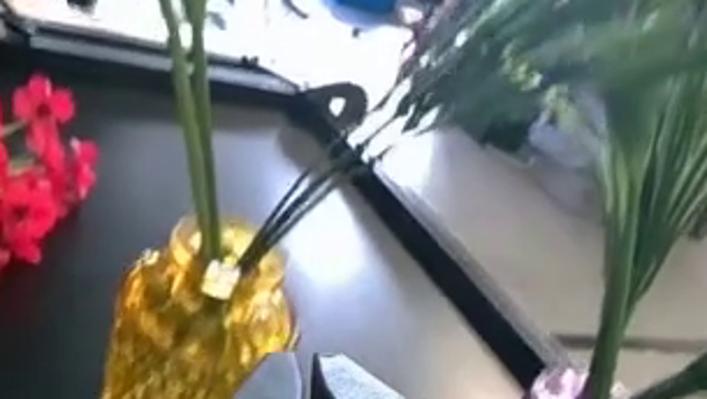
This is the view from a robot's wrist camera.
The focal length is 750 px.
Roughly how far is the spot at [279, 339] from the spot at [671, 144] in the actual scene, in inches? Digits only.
6.5
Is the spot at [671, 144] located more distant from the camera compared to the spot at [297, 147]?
No
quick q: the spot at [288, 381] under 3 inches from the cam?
No
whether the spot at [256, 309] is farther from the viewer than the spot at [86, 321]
No
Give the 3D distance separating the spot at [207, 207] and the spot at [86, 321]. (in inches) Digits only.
5.7
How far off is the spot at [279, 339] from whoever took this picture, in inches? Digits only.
11.1
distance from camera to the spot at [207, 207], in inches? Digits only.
10.0
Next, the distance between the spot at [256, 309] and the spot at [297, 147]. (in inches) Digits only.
15.8
